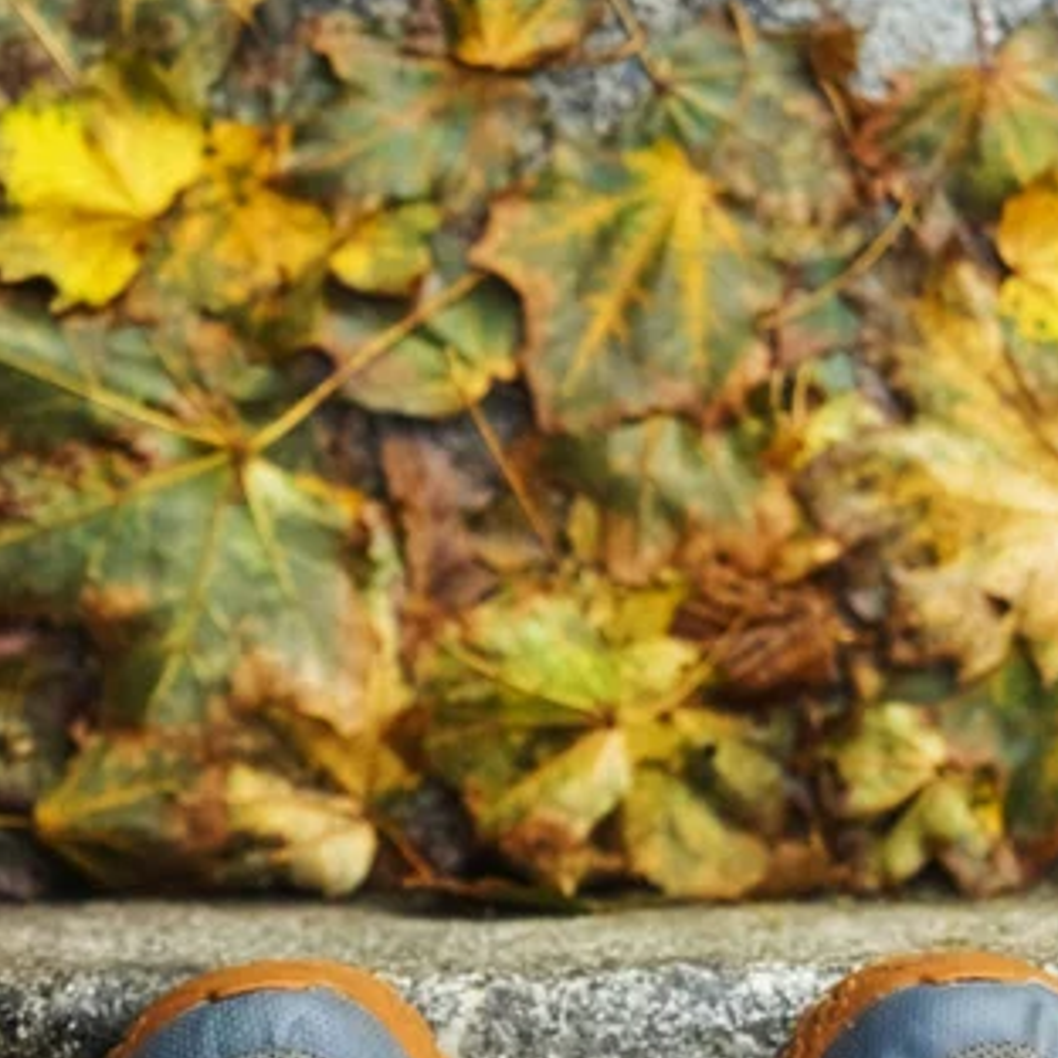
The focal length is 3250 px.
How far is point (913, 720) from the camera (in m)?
0.925
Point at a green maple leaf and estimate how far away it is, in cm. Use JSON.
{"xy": [601, 747], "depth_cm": 90.5}
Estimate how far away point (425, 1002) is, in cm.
87.6
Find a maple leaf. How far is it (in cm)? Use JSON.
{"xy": [1035, 479], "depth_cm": 90.7}
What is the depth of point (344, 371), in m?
0.914
